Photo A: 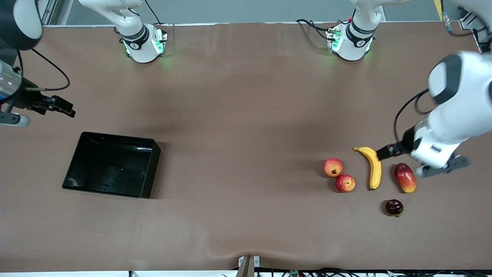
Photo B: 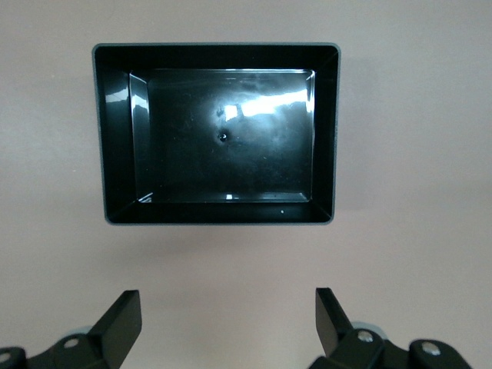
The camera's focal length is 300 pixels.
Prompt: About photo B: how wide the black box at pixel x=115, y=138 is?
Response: Looks like 32.4 centimetres.

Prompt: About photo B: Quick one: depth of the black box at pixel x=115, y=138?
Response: 44.1 centimetres from the camera.

